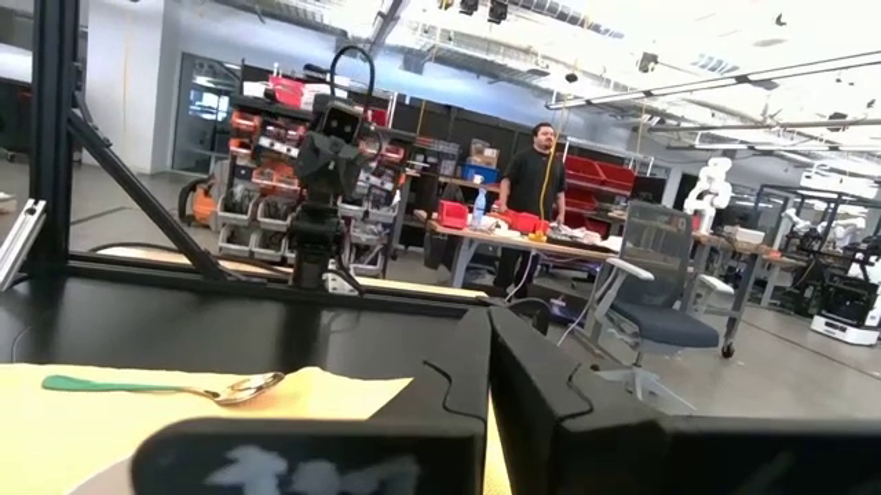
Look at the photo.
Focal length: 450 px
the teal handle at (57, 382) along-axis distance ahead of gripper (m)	0.208
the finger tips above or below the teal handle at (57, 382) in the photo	above
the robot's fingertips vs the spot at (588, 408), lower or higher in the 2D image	higher
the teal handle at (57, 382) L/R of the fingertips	left
